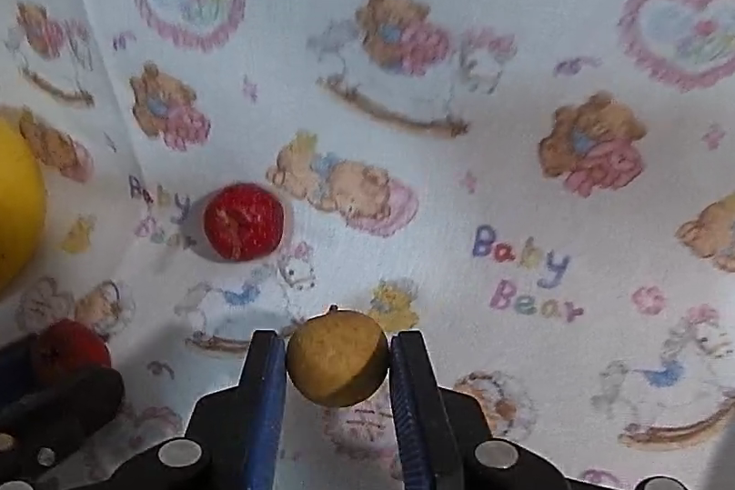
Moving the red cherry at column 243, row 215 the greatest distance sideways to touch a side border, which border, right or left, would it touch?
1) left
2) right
2) right
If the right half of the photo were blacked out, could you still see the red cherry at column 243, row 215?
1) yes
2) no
1) yes
